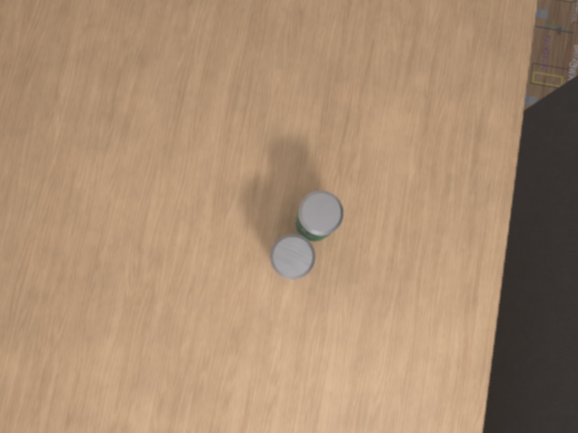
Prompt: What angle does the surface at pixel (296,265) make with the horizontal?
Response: 0 deg

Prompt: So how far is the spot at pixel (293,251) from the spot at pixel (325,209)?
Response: 6.1 cm

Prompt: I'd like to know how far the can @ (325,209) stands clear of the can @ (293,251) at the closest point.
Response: 0.8 cm

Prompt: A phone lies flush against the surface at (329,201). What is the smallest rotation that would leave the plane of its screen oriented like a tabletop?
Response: 1 deg

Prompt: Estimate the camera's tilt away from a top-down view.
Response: 6 deg

